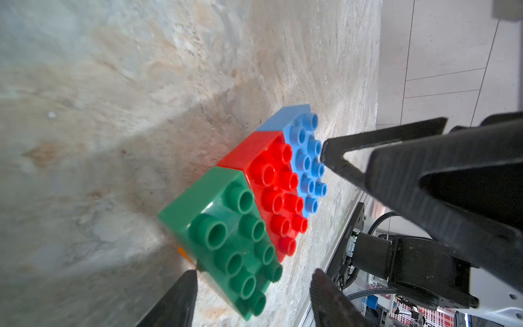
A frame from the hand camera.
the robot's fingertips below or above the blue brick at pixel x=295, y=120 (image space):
below
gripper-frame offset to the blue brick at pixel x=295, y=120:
2.5cm to the right, 6.3cm up and 5.0cm forward
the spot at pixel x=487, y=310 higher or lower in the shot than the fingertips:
lower
